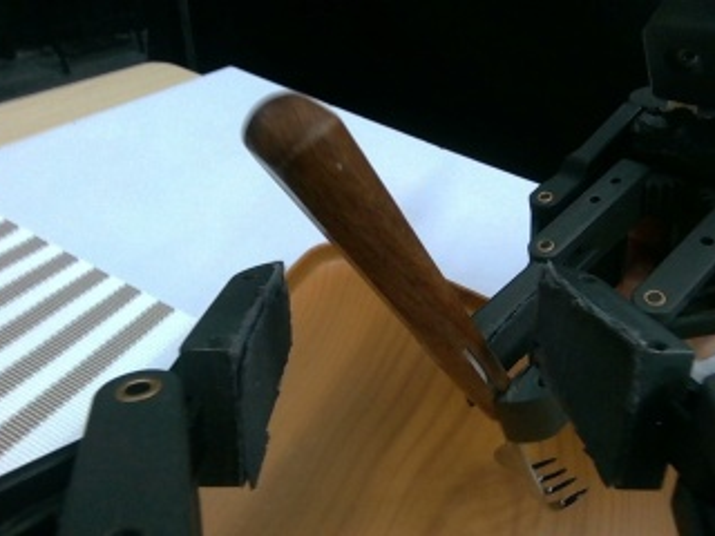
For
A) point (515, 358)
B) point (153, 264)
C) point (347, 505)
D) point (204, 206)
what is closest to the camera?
point (515, 358)

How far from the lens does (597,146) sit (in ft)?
0.542

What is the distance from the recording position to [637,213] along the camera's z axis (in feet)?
0.525

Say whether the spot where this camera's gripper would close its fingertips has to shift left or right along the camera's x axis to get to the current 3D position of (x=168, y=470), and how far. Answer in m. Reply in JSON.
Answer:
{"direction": "left", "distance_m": 0.035}

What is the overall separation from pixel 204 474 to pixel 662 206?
0.157 m

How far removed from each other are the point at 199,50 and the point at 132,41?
4.923 feet

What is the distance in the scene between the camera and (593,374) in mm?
76

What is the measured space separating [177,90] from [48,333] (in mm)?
304

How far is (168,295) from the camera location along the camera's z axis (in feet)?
0.876

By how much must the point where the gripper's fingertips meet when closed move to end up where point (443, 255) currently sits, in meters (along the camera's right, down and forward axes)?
(0.047, -0.015, 0.226)

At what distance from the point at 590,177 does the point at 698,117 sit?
0.036m

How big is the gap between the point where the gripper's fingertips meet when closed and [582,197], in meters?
0.080

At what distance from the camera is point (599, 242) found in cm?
15.6

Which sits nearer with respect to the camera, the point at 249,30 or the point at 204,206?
the point at 204,206

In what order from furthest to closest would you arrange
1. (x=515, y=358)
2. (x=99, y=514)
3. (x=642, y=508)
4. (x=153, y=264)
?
(x=153, y=264) > (x=642, y=508) > (x=515, y=358) > (x=99, y=514)

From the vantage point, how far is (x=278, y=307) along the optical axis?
9.7 cm

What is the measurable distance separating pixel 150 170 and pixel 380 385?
23.5 centimetres

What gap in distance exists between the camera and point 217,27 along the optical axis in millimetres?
1220

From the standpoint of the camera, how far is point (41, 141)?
1.175 feet

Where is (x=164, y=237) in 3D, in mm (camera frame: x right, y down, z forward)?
(-120, -19, 302)

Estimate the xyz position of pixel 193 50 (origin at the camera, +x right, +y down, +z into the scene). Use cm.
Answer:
(-44.4, -59.0, 131.0)

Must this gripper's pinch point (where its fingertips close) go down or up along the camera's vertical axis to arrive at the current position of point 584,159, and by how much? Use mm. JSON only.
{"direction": "up", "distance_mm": 43}

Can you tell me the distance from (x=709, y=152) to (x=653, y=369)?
0.108 m

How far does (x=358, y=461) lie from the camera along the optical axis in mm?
210

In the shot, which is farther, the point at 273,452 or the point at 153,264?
the point at 153,264

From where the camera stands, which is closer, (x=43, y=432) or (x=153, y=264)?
(x=43, y=432)

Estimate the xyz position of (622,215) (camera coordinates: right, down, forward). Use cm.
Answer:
(8.7, -1.7, 15.6)
